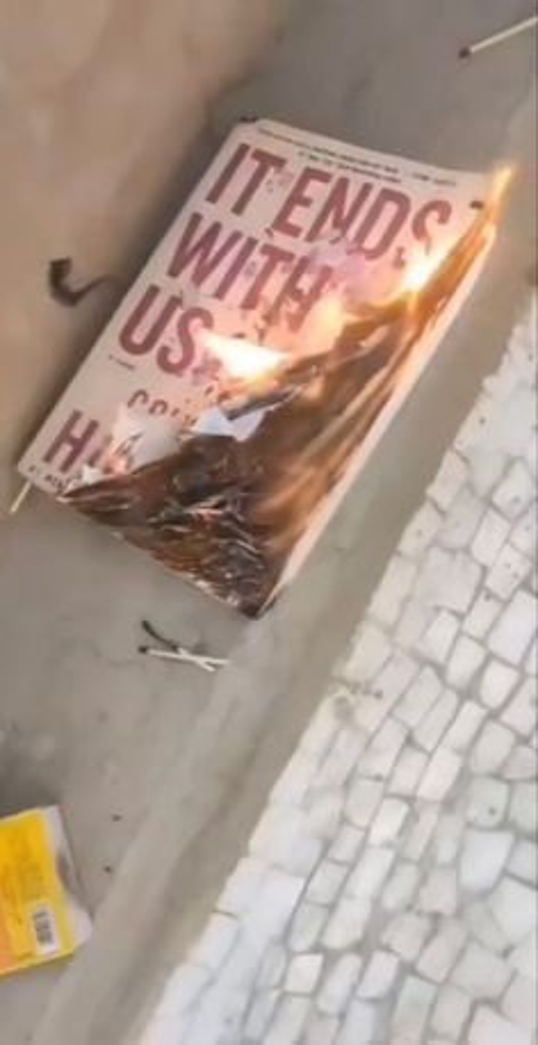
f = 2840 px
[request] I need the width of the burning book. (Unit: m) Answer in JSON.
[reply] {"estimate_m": 0.13}
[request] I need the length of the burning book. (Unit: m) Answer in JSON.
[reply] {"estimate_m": 0.20}
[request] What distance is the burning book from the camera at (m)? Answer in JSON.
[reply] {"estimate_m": 1.25}
